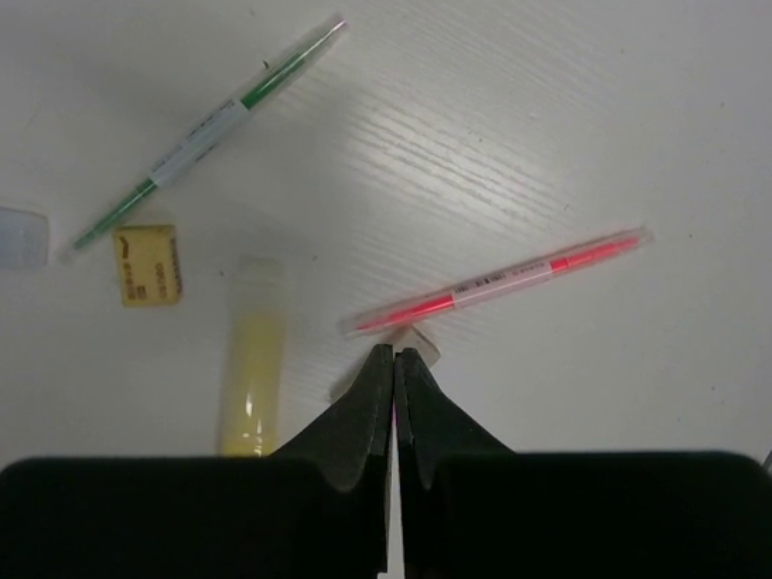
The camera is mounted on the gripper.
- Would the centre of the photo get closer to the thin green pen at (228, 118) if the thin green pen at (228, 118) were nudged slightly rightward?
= yes
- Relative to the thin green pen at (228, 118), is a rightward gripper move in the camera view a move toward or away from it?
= away from
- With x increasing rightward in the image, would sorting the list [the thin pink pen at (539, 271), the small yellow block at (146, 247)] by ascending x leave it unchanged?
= no
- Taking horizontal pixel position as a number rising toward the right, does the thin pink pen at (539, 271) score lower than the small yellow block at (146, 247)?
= no
